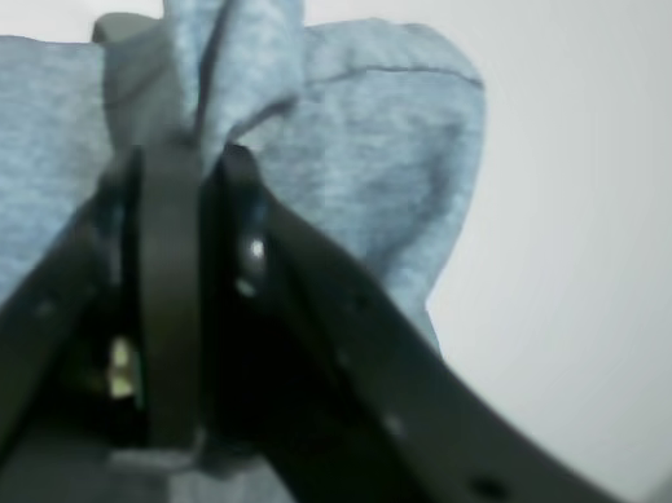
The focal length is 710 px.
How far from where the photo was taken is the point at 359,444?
0.227 ft

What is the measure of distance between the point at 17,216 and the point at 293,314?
0.086 meters

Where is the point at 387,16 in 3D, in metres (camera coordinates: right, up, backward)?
(0.015, 0.072, -0.218)

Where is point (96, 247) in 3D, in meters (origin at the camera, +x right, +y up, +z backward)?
(-0.031, 0.001, -0.089)

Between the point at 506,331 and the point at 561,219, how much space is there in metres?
0.045

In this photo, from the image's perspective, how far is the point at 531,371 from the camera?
24.9cm

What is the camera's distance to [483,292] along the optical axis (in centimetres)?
23.9

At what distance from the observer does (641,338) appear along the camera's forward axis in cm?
27.6

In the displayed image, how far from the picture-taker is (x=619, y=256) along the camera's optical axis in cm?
27.1

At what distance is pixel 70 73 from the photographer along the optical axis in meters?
0.155

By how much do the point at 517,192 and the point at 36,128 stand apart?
159 millimetres

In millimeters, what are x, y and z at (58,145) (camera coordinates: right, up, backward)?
(-61, 23, -148)

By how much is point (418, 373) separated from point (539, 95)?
0.653 feet

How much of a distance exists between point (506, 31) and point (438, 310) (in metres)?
0.096

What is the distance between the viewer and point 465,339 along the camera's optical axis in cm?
23.5

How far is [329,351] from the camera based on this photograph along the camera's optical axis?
75 mm

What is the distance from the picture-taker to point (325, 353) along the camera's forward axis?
76mm

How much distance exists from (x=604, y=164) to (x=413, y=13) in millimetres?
93
